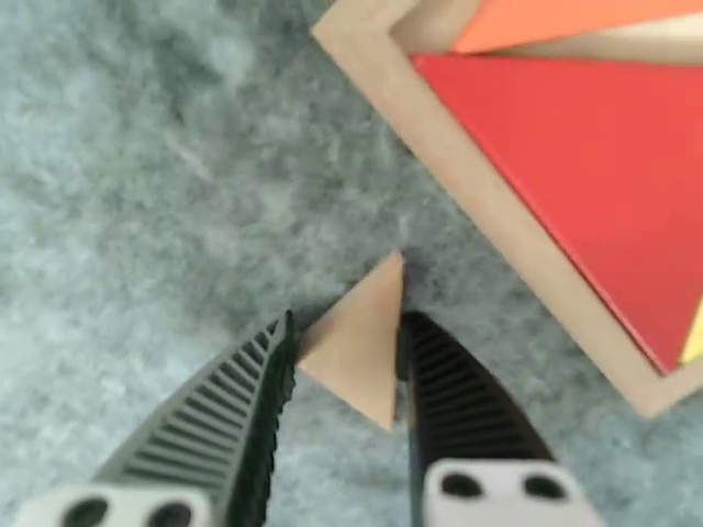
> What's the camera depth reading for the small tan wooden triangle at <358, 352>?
4.4 inches
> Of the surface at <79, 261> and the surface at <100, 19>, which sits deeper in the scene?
the surface at <79, 261>
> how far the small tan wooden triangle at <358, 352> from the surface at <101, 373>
2.5 inches
